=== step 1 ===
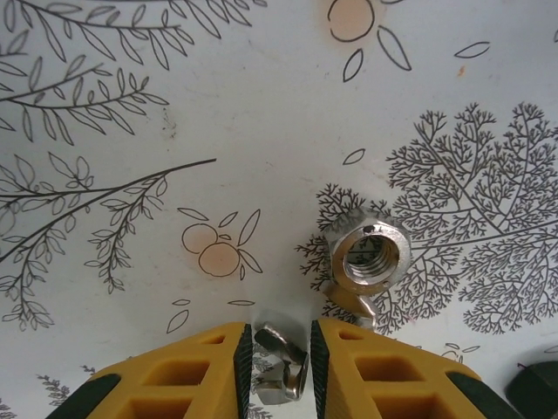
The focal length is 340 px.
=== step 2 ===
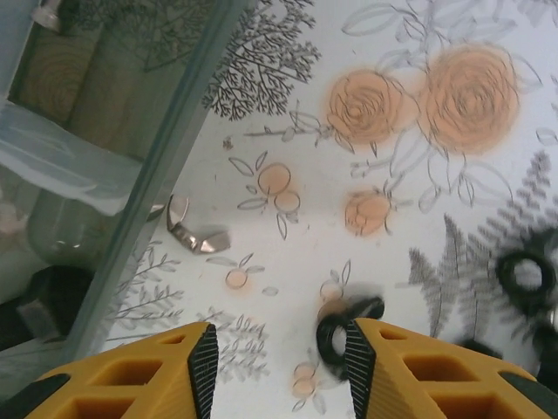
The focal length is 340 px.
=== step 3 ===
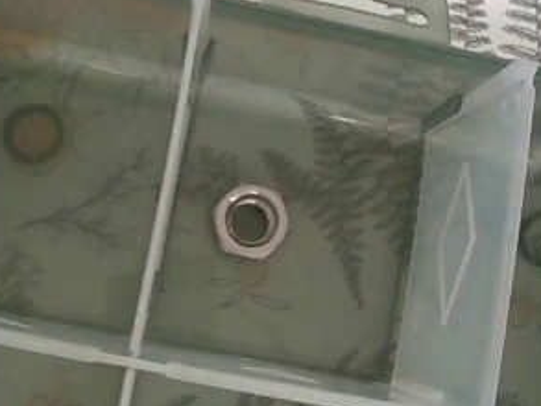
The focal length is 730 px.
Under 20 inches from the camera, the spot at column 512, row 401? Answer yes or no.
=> Yes
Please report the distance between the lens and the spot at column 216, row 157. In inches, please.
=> 7.7 inches
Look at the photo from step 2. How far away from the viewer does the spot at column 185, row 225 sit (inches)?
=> 5.2 inches
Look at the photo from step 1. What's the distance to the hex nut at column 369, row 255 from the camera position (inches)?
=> 3.5 inches
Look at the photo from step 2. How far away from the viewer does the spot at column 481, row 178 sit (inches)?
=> 5.4 inches
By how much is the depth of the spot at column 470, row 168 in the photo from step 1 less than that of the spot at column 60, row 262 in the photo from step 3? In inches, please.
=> 4.1 inches
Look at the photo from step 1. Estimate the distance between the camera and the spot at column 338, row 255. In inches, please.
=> 3.1 inches
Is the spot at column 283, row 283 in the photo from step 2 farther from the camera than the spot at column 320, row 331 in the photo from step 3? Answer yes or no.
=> No
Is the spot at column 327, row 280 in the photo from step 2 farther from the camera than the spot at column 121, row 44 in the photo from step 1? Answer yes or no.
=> Yes
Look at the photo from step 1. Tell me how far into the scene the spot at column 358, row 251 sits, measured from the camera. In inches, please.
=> 3.5 inches
